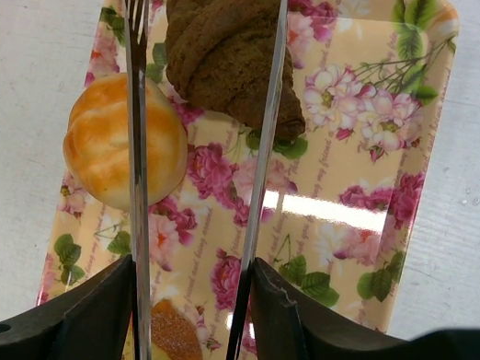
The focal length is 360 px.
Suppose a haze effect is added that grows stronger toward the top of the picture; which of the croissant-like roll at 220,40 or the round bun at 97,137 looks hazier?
the croissant-like roll
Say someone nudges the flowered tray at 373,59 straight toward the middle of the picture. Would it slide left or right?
left
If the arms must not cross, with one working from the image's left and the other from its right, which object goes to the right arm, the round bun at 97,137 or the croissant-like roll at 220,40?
the croissant-like roll
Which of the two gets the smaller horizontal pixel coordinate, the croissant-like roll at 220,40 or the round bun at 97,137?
the round bun
